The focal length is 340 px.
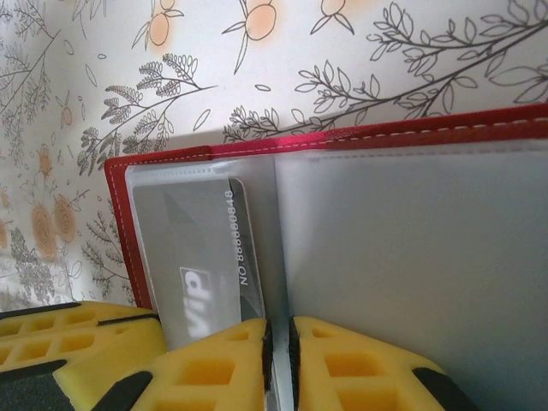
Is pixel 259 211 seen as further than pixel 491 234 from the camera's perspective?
Yes

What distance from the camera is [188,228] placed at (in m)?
0.101

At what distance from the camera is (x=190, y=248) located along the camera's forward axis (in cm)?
10.3

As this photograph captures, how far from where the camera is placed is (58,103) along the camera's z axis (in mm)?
179

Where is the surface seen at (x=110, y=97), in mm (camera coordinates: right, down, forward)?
(-73, -48, 147)

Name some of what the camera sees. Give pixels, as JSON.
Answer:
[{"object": "lifted clear sleeve", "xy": [411, 240]}]

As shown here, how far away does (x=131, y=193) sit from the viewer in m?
0.117

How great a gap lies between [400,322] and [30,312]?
0.139 meters

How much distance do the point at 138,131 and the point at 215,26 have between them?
58 mm

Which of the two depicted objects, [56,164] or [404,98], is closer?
[404,98]

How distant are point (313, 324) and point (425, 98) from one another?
58mm

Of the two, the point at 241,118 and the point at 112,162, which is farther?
the point at 112,162

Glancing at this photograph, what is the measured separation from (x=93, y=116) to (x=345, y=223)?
5.56 inches

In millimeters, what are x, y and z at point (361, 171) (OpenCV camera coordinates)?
(18, -7, 69)

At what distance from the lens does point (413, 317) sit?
0.221 ft

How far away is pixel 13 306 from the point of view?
0.309m

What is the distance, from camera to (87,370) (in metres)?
0.103

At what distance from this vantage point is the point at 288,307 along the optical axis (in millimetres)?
92
